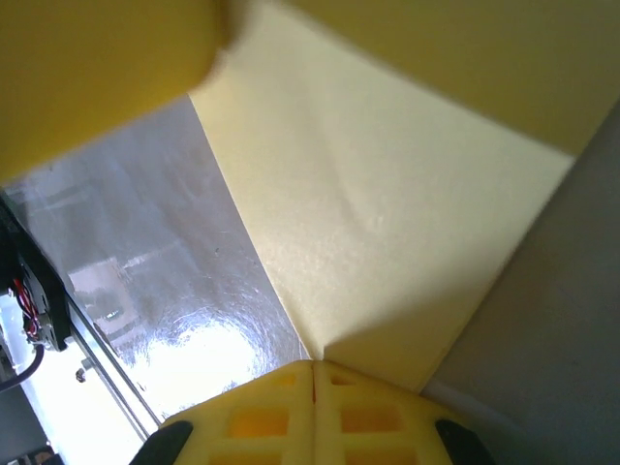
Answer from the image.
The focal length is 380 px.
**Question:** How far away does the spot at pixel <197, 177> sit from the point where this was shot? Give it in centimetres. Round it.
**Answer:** It's about 10 centimetres away.

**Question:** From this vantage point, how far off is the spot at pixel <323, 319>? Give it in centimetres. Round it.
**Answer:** I'd say 9 centimetres.

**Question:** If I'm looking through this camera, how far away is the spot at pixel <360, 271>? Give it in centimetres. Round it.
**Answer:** Its depth is about 7 centimetres.

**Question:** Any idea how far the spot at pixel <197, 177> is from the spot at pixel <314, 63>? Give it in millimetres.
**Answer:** They're about 51 millimetres apart.

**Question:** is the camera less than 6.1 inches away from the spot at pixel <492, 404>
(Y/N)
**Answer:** Y

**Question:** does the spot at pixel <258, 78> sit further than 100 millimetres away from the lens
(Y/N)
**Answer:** N

